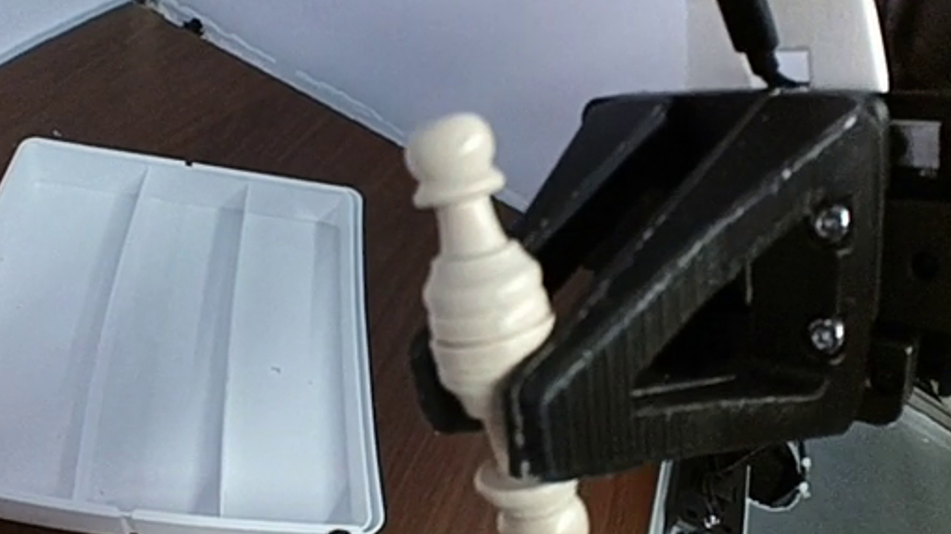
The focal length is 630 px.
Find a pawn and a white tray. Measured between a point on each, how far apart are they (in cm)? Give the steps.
Pawn: at (486, 299), depth ≈ 7.4 cm
White tray: at (146, 368), depth ≈ 34.6 cm
Difference in the image plane ≈ 23.8 cm
Depth difference = 34.6 - 7.4 = 27.2 cm
Distance = √(difference in the image plane² + depth difference²) = √(23.8² + 27.2²) = 36.1 cm
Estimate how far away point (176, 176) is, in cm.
42.9
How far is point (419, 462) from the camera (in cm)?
39.0
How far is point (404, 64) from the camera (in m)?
0.630
